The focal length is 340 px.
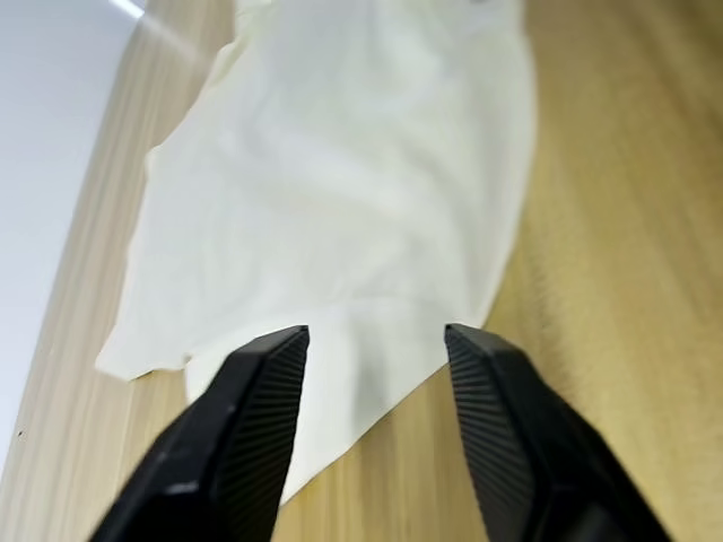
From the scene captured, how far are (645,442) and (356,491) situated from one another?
107 millimetres

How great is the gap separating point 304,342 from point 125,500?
2.07 inches

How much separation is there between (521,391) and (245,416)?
0.164ft

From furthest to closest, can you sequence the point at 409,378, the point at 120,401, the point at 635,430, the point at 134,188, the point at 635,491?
the point at 134,188
the point at 120,401
the point at 409,378
the point at 635,430
the point at 635,491

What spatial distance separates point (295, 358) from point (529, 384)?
54 millimetres

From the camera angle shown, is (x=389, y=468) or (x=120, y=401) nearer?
(x=389, y=468)

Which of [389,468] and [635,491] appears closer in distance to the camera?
[635,491]

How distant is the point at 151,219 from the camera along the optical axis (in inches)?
14.38

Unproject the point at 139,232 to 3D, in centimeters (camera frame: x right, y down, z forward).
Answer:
(-25.3, -6.9, 38.0)

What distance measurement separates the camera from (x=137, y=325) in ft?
1.035

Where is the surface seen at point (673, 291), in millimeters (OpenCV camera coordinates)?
(97, -1, 108)

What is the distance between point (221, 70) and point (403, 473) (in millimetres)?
414

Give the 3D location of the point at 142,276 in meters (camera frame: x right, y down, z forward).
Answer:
(-0.222, -0.018, 0.339)

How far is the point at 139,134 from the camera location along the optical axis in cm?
48.8

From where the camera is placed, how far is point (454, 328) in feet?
0.307

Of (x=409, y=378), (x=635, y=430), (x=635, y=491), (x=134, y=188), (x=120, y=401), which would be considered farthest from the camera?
(x=134, y=188)

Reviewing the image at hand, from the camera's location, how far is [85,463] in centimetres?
30.9

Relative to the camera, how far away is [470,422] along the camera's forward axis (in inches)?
3.03

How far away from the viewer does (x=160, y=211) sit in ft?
1.172

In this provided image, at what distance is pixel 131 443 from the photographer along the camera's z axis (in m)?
0.268

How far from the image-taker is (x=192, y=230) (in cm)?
29.8

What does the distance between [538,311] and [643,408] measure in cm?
4.3

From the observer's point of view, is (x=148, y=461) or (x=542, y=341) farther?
(x=542, y=341)
